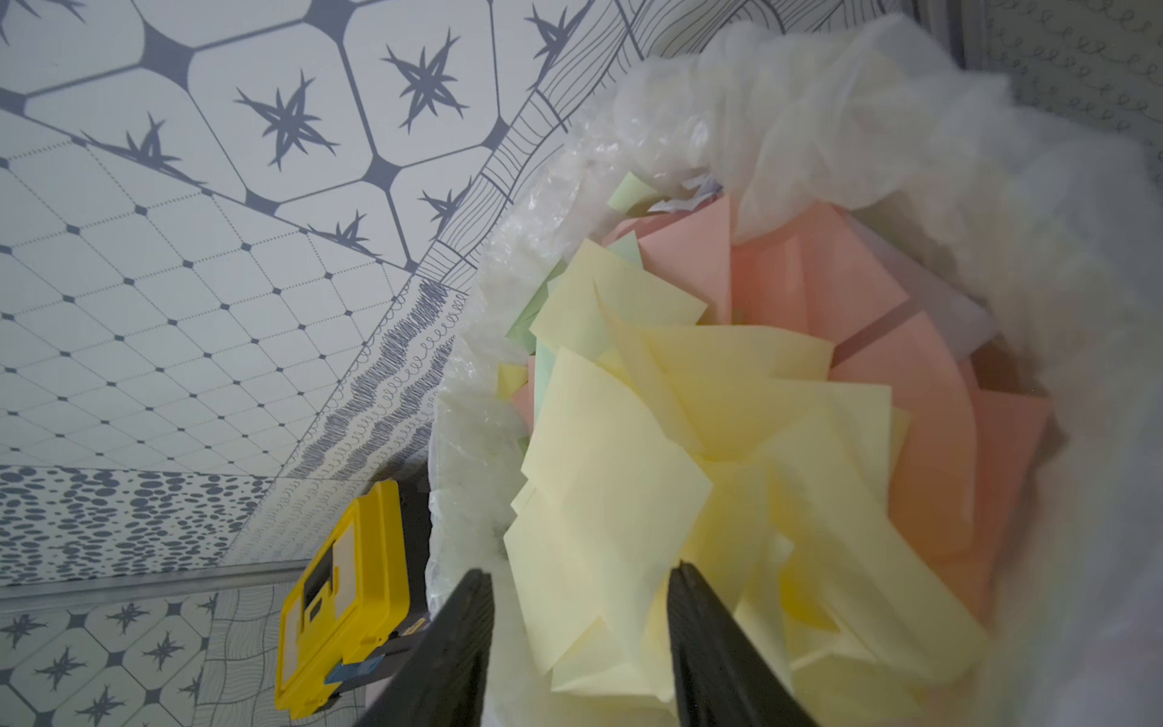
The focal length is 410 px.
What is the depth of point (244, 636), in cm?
76.4
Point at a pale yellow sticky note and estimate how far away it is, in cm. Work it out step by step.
Position in the image: (761, 352)
Edge pixels: (736, 375), (738, 326)
Size in pixels = √((738 − 736)² + (375 − 326)²) = 49 px
Actual size ≈ 1.4 cm
Depth = focal length × actual size / size in pixels = 410 × 1.4 / 49 = 11.7 cm
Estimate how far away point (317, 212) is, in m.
0.30
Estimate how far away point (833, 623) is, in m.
0.09
